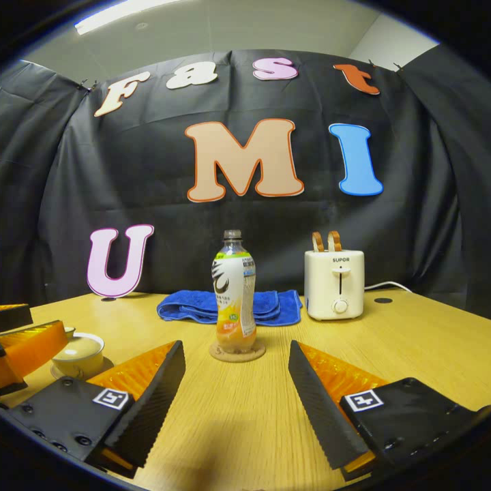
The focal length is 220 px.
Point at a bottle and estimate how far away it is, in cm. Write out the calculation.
Position in the image: (234, 273)
Edges: (215, 291), (254, 291)
Apparent size = 254 - 215 = 39 px
Actual size ≈ 5.8 cm
Depth = focal length * actual size / apparent size = 220 * 5.8 / 39 = 32.7 cm
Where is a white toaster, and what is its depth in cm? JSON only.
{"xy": [334, 268], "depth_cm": 43.1}
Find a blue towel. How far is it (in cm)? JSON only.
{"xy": [189, 304], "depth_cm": 50.5}
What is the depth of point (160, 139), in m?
0.663
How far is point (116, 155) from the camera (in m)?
0.685
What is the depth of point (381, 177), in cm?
63.6
